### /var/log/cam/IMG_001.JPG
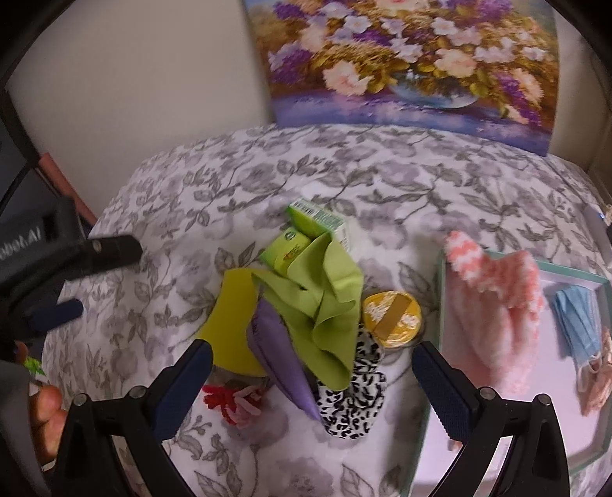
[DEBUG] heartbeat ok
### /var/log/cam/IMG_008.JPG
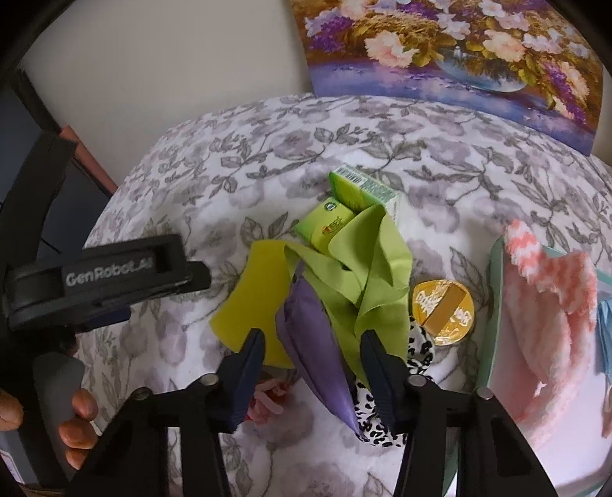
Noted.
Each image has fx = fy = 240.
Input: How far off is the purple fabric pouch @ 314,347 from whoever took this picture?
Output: approximately 10.9 cm
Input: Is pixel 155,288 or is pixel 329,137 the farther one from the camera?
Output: pixel 329,137
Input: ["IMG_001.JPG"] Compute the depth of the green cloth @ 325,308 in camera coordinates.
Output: approximately 18.6 cm
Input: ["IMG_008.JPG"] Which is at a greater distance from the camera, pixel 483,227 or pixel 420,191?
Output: pixel 420,191
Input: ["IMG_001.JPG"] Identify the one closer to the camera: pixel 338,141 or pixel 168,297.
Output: pixel 168,297
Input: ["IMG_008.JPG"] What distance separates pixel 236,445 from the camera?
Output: approximately 14.4 cm
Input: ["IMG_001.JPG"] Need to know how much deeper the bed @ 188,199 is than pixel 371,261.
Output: approximately 14.6 cm
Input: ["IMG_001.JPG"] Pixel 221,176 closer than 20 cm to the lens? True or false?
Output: false
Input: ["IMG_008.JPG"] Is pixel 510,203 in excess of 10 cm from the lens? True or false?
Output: true
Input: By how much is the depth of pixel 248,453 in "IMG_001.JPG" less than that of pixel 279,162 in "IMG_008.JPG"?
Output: 16.2 cm
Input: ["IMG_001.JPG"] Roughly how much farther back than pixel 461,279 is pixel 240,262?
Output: approximately 9.9 cm
